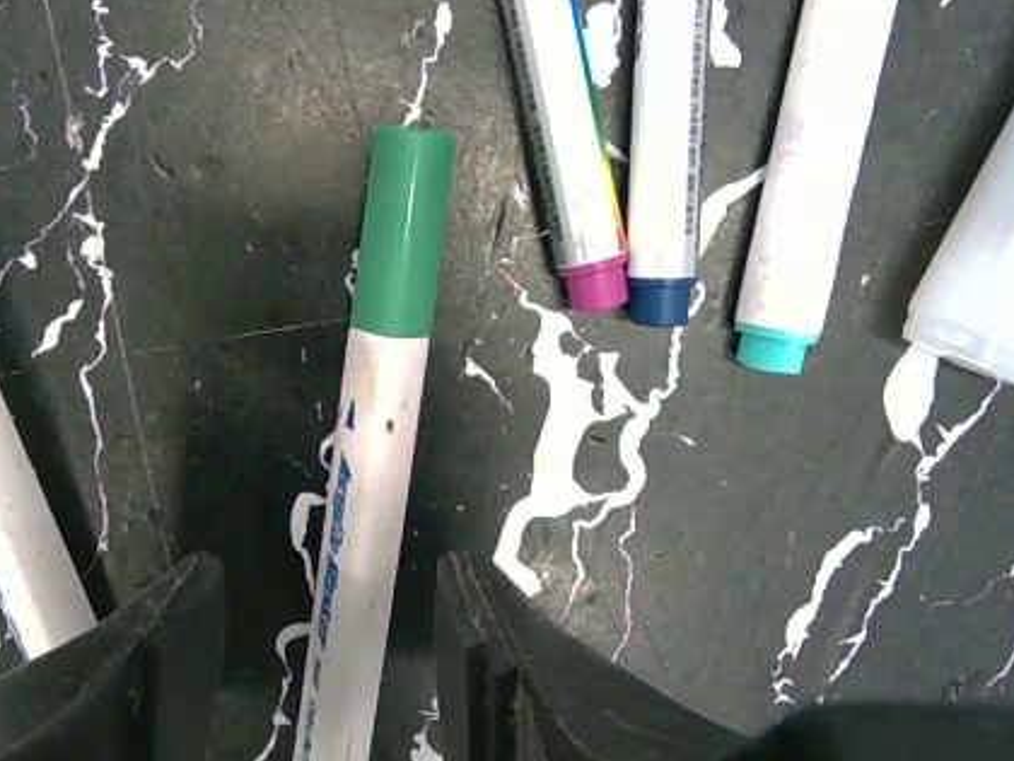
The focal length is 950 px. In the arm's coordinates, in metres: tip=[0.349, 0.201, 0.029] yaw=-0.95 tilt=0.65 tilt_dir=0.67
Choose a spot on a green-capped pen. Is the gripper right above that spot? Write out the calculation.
Green-capped pen: pixel (373, 358)
Where the gripper would land: (330, 561)
Error right in the image ≈ 0.007 m
Error up in the image ≈ 0.033 m
Image right, in the arm's axes = (cos(yaw), sin(yaw)) = (cos(-0.95), sin(-0.95)) = (0.582, -0.813)
Image up, in the arm's axes = (-sin(yaw), cos(yaw)) = (0.813, 0.582)
Move = error right × image right + error up × image up = 0.007 × (0.582, -0.813) + 0.033 × (0.813, 0.582) = (0.031, 0.014) m
Target = tip + move = (0.349, 0.201) + (0.031, 0.014) = (0.380, 0.215) m
Distance to move = √(0.031² + 0.014²) = 0.034 m
Lined up (within 0.02 m)? 0.034 ≥ 0.02, so no
